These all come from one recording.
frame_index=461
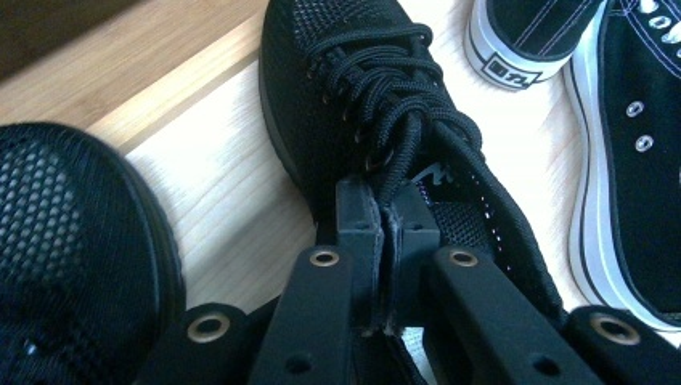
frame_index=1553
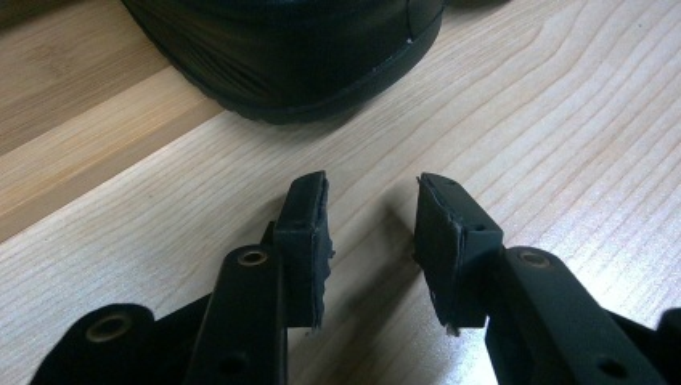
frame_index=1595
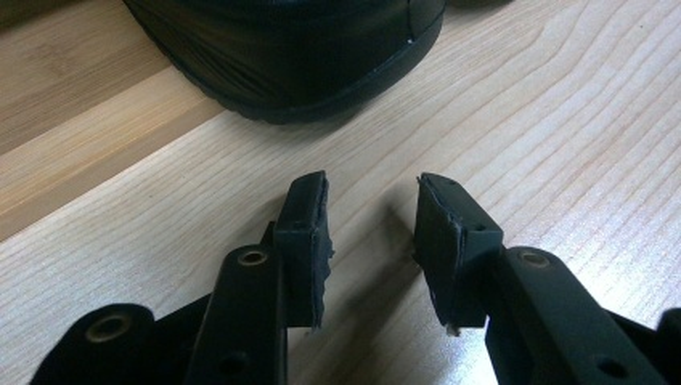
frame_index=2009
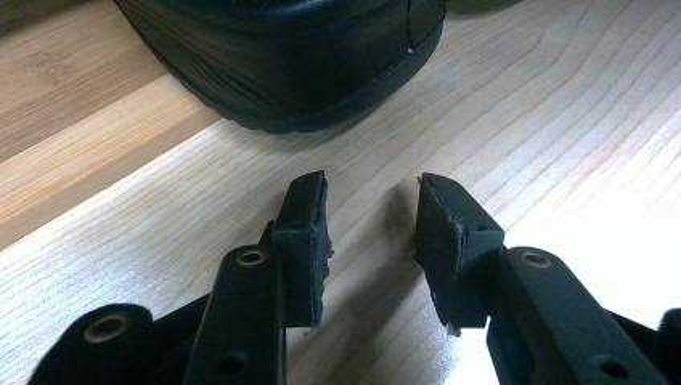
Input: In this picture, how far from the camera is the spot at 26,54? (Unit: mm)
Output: 129mm, roughly.
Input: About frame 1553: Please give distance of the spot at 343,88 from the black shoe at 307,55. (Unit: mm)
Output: Roughly 14mm.
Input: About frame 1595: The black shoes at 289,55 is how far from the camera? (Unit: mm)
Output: The black shoes at 289,55 sits about 84mm away.
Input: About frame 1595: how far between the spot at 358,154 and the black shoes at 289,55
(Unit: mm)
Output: About 46mm apart.
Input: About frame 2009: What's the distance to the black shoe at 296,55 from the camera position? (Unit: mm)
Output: 80mm from the camera.
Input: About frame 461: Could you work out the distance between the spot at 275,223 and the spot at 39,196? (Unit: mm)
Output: approx 100mm
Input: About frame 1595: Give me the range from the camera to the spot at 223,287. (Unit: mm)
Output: Roughly 62mm from the viewpoint.
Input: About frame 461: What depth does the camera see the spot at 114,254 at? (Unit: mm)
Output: Looks like 135mm.
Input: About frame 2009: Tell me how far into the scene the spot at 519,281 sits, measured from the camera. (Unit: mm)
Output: Close to 62mm.
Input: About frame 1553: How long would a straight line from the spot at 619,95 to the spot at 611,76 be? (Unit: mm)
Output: The distance is about 9mm.
